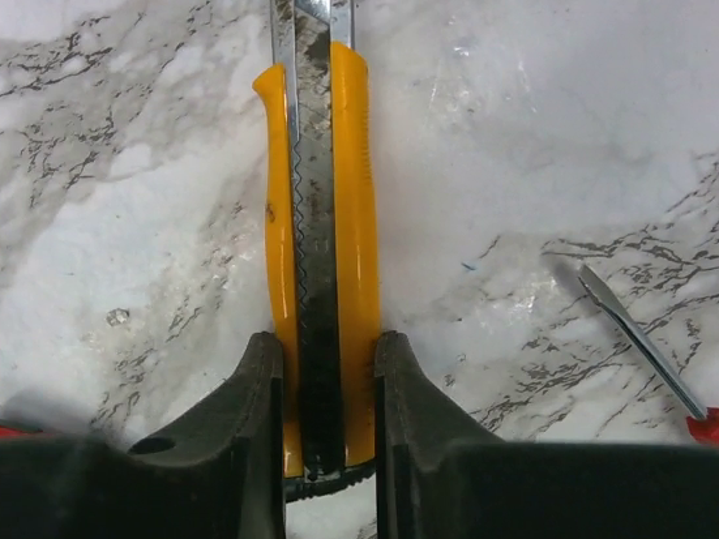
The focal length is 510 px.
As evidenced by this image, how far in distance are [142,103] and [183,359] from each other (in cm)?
7.5

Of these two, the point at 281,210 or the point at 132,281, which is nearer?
the point at 281,210

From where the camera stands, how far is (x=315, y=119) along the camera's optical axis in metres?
0.130

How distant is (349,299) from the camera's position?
13.2 centimetres

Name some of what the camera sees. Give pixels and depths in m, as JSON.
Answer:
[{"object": "yellow utility knife", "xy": [356, 159], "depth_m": 0.130}]

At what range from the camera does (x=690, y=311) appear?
15.2 cm

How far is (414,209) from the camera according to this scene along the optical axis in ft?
0.482

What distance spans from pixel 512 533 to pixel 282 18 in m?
0.132

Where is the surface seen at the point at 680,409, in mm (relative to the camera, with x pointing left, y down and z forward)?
(-101, 44, 158)

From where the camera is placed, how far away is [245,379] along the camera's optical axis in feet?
0.344

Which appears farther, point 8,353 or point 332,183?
point 8,353

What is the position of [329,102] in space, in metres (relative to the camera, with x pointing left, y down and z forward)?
(0.008, -0.042, 0.130)

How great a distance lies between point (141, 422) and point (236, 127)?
3.76 inches

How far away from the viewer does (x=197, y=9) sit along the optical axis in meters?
0.137

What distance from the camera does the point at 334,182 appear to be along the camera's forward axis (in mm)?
130

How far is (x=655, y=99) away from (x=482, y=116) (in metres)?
0.048

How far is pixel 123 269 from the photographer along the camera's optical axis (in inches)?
5.92

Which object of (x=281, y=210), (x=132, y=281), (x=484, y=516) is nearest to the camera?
(x=484, y=516)
